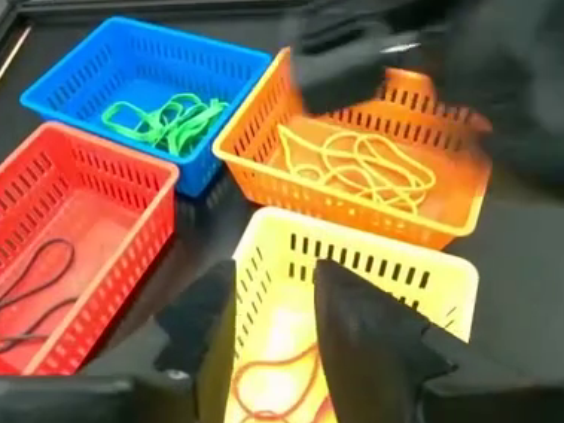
Distance of the yellow basket seen at (268,356) from the gripper fingertips? Measure in centimetres. Number only.
=> 17.1
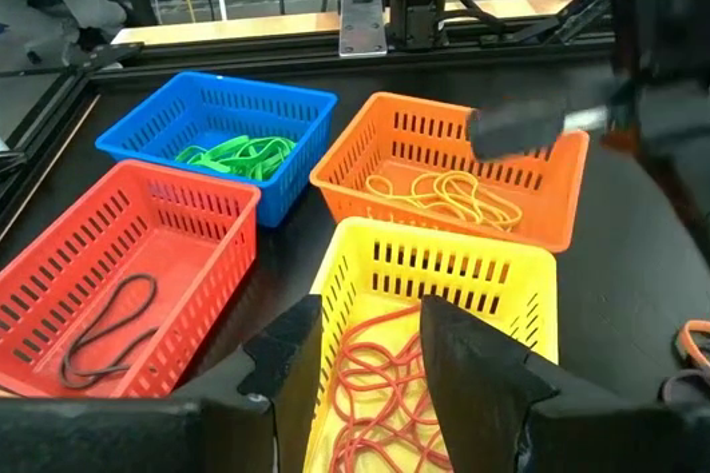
Distance of the red basket seen at (91,281) from the gripper fingertips? Measure in centimetres. Number only.
=> 24.6
